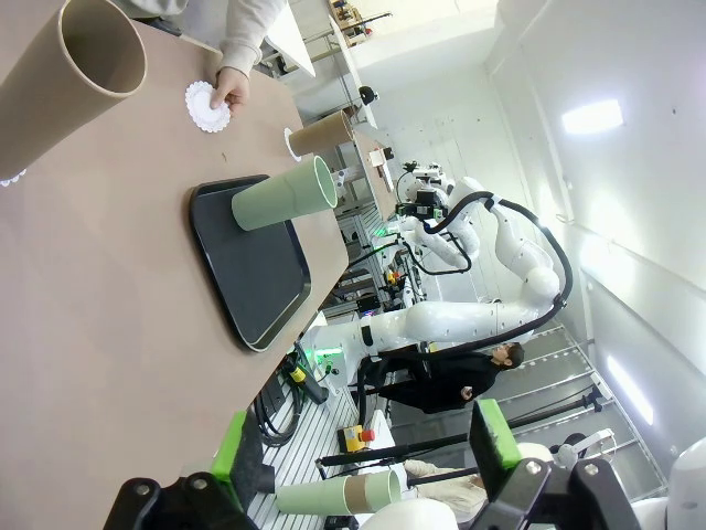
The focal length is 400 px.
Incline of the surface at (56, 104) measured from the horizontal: 85°
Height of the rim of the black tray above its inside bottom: 0.011 m
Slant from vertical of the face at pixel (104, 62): 3°
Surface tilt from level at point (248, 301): 1°
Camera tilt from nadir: 76°
